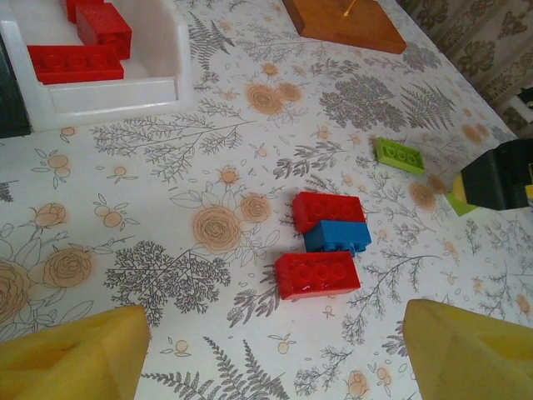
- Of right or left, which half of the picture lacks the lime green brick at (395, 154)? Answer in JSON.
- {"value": "left"}
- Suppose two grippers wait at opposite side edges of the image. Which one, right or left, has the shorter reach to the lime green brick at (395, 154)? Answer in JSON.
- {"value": "right"}
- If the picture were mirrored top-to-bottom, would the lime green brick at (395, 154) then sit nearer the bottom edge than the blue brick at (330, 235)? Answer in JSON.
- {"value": "yes"}
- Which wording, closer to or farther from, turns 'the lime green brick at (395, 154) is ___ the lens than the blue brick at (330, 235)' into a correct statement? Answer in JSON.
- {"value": "farther from"}
